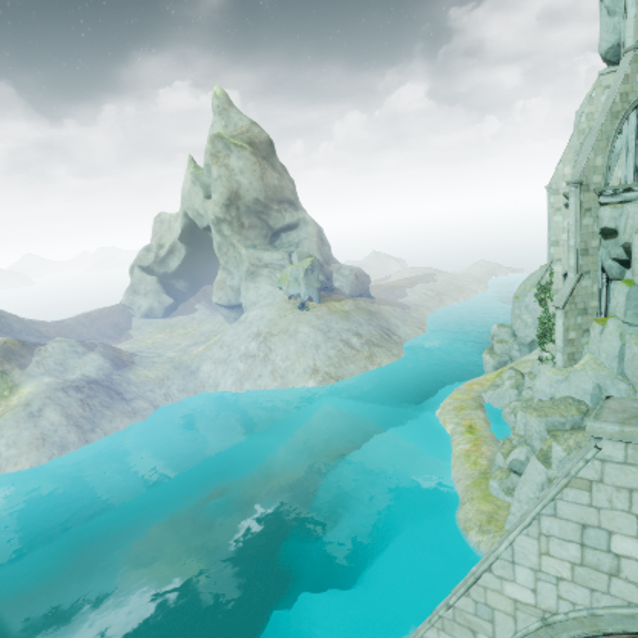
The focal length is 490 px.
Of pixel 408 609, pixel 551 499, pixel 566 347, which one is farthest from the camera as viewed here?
pixel 566 347

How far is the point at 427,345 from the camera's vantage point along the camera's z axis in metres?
58.7

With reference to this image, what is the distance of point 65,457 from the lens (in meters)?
39.2

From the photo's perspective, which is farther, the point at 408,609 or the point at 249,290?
the point at 249,290

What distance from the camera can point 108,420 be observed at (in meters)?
43.4

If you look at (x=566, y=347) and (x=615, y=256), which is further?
(x=566, y=347)

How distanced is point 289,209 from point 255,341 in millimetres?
22568

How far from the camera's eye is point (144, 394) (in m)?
48.8

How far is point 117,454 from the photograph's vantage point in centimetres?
4059

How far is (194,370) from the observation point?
52411 millimetres

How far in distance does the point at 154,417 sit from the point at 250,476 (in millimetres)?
12120

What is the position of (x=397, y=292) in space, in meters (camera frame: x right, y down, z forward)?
(12.99, -4.06, 80.15)

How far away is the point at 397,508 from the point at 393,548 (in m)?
4.17

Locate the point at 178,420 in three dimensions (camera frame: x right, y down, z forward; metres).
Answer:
(-13.19, 9.81, 46.38)

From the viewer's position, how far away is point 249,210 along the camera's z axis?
6487cm

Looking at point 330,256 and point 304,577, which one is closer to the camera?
point 304,577

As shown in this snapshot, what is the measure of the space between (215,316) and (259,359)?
25.6 m

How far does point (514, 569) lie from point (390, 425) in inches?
1503

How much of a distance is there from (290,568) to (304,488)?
10.2 metres

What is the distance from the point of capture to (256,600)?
27.2 meters

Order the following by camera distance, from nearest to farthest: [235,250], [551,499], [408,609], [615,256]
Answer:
[551,499], [408,609], [615,256], [235,250]

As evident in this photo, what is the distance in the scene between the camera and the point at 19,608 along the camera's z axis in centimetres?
2925

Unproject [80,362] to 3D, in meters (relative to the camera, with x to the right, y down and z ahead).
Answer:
(-23.69, 4.60, 50.04)
